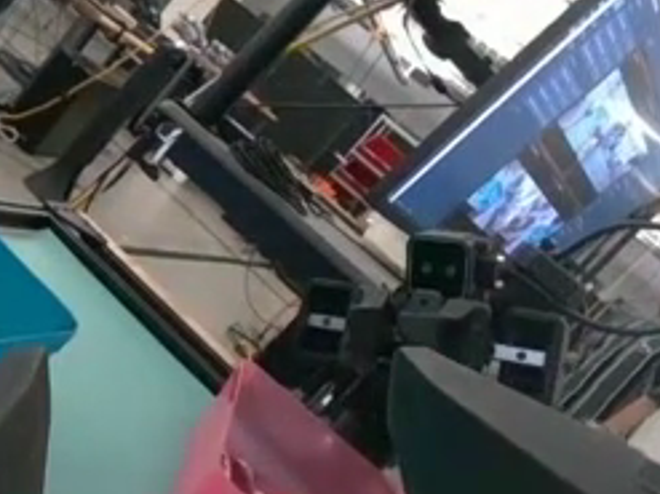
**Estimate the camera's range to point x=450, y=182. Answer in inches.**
Looks like 43.3 inches.

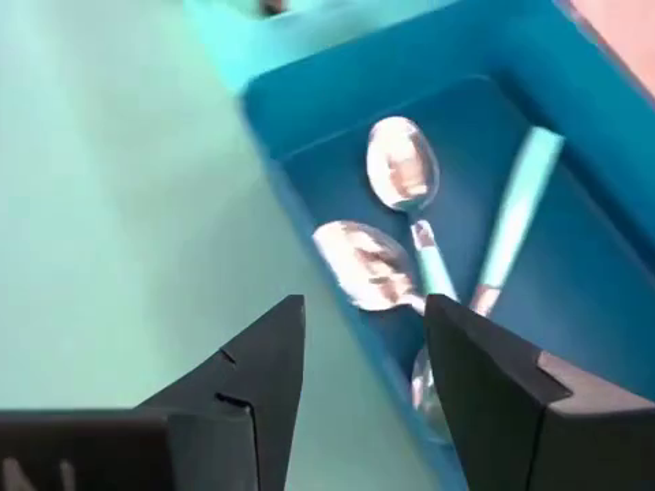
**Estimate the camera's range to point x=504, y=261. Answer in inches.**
Looks like 9.5 inches.

